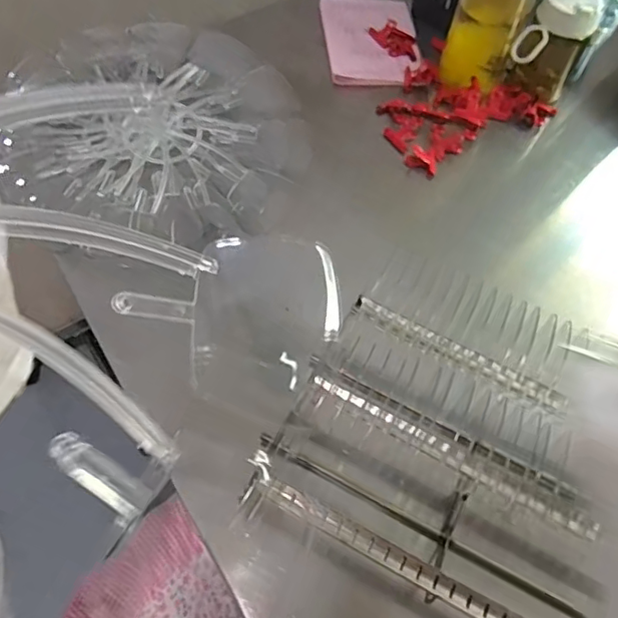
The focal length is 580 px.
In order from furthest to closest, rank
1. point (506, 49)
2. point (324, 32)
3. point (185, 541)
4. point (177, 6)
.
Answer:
point (177, 6)
point (324, 32)
point (506, 49)
point (185, 541)

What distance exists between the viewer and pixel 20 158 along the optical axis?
2.005 feet

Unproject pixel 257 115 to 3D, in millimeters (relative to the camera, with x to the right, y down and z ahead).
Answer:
(-58, -221, 654)

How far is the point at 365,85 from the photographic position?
0.74 m

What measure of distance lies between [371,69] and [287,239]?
10.84 inches

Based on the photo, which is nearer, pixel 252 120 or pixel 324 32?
pixel 252 120

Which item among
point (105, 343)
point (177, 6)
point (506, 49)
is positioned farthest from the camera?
point (177, 6)

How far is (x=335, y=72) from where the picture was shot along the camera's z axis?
29.10 inches

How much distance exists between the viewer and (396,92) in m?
0.75

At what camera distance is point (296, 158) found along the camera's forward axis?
2.105 ft

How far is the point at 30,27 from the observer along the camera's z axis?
113.0cm

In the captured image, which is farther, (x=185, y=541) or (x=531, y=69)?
(x=531, y=69)

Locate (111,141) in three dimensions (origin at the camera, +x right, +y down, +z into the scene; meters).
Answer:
(-0.219, -0.186, 0.638)

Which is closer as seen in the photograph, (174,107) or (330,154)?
(174,107)

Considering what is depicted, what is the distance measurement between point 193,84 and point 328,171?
20.7 cm

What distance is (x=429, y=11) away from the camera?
79.5 centimetres

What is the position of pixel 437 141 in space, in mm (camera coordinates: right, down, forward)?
(155, -202, 688)

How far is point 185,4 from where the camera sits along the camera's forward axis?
4.542 feet

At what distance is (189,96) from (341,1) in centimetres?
30.6

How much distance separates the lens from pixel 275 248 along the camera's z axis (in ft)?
2.12

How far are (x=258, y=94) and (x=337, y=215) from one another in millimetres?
166

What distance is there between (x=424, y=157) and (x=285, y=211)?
173mm

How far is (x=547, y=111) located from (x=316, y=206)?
33.0cm
